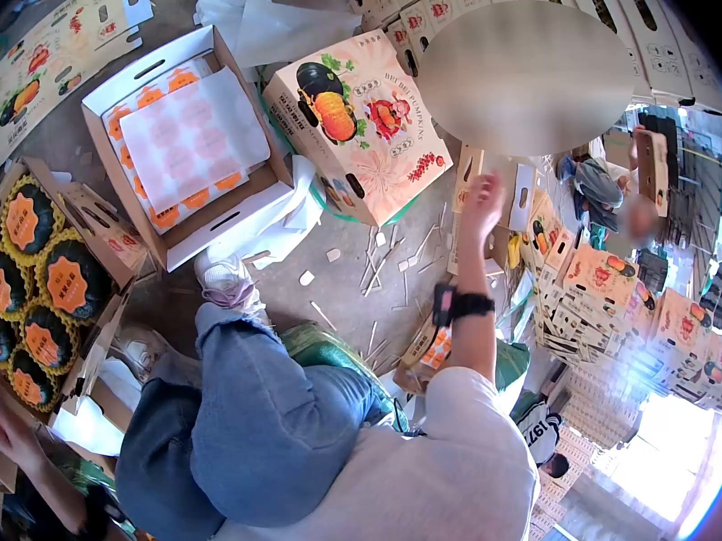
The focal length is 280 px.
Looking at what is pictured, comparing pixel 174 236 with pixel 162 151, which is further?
pixel 174 236

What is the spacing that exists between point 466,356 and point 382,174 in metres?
0.32

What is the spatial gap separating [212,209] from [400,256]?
0.47m

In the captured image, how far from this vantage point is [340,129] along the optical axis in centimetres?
38.9

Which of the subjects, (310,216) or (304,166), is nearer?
(304,166)

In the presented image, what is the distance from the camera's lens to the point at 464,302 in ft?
1.34

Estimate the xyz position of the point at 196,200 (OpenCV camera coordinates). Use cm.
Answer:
(-29.5, -12.9, 42.7)

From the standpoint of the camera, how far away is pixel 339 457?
0.20m

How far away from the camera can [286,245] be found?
21.46 inches

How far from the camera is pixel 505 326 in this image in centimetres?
113.0

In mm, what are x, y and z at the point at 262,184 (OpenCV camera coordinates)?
(-186, -166, 492)

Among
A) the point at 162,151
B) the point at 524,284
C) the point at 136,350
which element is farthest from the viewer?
the point at 524,284

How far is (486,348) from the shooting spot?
363mm

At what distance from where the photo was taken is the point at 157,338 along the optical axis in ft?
1.48

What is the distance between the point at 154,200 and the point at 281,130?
270 mm

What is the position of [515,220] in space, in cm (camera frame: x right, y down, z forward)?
(49.6, -16.0, 77.7)

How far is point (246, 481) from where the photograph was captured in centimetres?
13.0

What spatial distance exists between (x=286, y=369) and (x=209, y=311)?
0.17 meters

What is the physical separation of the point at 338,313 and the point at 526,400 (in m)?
1.58

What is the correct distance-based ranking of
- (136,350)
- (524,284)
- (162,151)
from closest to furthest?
(162,151) → (136,350) → (524,284)

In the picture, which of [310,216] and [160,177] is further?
[310,216]

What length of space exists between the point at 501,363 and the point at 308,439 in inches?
33.92

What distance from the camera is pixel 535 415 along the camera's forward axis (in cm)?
126.2
